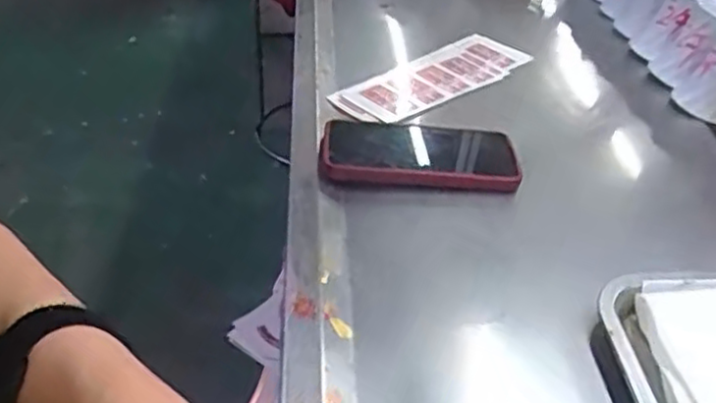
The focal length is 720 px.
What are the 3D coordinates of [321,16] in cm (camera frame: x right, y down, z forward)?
(-4.5, -22.9, 89.7)

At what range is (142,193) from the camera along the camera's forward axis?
189.9 centimetres

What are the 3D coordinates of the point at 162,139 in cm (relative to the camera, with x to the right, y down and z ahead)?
(-54.8, -17.5, 201.4)

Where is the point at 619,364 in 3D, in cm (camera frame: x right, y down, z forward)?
(15.9, 9.9, 44.3)

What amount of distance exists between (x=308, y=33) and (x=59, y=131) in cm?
143.2

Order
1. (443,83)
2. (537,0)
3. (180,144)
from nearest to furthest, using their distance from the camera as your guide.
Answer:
(443,83) < (537,0) < (180,144)

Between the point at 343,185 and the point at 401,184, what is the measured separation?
0.160ft

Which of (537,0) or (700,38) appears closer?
(700,38)

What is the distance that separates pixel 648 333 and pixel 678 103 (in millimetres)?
381

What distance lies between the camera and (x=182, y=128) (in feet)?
6.641

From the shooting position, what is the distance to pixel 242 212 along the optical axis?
1.752 metres

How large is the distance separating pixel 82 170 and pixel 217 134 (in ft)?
1.275

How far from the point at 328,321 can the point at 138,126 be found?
174.4cm

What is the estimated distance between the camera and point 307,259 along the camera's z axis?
1.698 ft

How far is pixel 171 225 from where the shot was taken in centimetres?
182.9

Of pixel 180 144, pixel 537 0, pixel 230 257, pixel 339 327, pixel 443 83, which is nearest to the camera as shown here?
pixel 339 327

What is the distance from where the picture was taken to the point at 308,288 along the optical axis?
1.600 feet

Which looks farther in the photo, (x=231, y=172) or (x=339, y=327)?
(x=231, y=172)

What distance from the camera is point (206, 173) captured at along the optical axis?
1.878 m

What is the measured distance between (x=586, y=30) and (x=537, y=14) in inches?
3.37

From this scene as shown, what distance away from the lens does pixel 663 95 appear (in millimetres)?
818

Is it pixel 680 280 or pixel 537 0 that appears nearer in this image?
pixel 680 280

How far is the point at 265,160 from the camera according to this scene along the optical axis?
1837mm
